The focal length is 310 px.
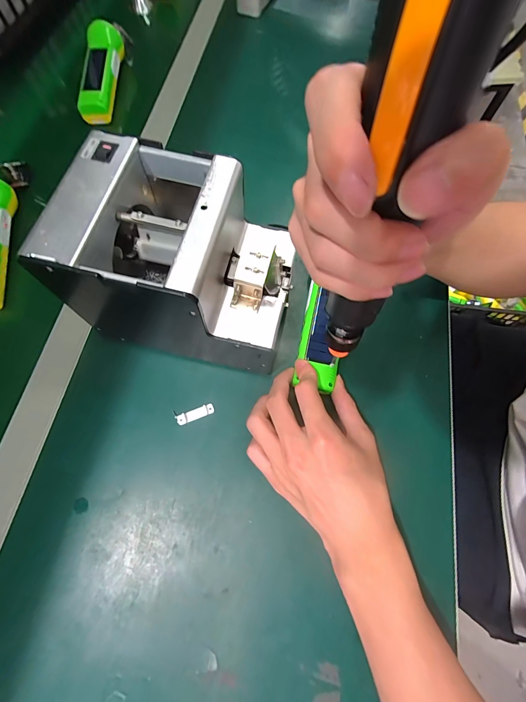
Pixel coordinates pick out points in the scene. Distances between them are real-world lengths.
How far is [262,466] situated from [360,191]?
0.233 m

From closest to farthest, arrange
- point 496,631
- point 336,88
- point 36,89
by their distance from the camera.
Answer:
point 336,88 → point 496,631 → point 36,89

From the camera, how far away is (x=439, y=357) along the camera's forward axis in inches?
13.51

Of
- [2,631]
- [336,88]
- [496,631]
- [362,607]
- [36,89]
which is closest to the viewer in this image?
[336,88]

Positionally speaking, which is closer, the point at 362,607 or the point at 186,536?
the point at 362,607

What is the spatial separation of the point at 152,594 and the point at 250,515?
101 mm

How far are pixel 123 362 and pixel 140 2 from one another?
0.707m

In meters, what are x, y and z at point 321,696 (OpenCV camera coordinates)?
(0.045, 0.270, 0.244)

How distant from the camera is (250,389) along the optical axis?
32.6cm

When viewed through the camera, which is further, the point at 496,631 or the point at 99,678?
the point at 496,631

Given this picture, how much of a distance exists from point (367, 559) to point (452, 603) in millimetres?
102

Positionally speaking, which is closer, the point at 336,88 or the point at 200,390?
the point at 336,88

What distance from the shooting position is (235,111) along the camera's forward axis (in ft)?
1.603

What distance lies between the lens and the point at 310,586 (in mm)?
264

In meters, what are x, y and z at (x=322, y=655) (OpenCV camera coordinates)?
(0.048, 0.247, 0.253)

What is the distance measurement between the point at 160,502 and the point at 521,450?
40.7cm

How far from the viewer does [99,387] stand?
0.326 metres

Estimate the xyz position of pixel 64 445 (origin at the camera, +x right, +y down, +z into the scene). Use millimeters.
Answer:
(-197, 94, 309)

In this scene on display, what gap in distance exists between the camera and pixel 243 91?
495mm

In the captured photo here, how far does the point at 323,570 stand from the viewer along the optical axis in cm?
26.5

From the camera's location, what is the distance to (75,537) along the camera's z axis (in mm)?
279

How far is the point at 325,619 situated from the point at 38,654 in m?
0.232

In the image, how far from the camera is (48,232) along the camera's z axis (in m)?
0.210
